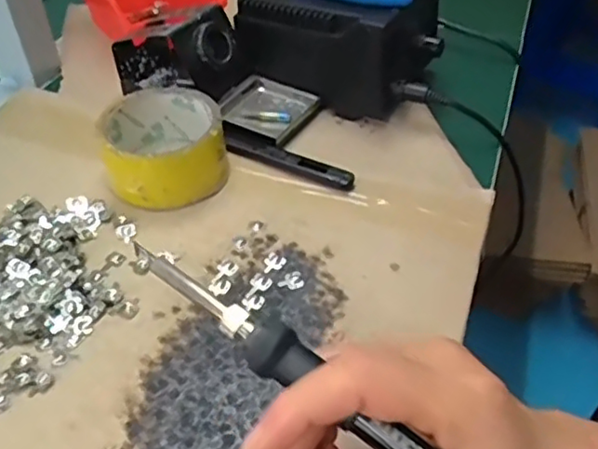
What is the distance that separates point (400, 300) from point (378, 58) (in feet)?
0.64

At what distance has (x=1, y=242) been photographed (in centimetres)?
40.9

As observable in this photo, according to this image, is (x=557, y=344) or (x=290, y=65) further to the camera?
(x=557, y=344)

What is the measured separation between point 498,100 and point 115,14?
1.201 feet

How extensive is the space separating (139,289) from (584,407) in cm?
119.4

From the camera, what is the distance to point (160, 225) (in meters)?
0.43

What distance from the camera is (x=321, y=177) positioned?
0.46 metres

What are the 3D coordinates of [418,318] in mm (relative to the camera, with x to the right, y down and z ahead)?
(73, 57, 381)

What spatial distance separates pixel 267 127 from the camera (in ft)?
1.69

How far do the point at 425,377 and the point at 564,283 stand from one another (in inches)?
43.18

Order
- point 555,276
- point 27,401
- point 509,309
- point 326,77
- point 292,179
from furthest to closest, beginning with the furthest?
point 509,309 > point 555,276 > point 326,77 > point 292,179 > point 27,401

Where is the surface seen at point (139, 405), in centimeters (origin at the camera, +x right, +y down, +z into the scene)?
(-8.5, 9.7, 33.5)

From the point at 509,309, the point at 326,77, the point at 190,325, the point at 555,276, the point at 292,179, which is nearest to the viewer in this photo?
the point at 190,325

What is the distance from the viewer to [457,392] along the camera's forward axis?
0.22 meters

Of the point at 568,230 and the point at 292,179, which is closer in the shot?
the point at 292,179

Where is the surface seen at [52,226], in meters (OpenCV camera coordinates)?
(-0.166, 0.002, 0.420)

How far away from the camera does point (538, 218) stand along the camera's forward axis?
1.20m

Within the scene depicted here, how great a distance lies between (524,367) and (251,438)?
122.0 cm

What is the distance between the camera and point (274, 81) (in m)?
0.54

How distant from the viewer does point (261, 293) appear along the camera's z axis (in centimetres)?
39.1

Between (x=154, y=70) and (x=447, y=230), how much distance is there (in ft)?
1.01

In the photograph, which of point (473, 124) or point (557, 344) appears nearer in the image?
point (473, 124)

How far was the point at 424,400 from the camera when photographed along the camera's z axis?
0.22 meters
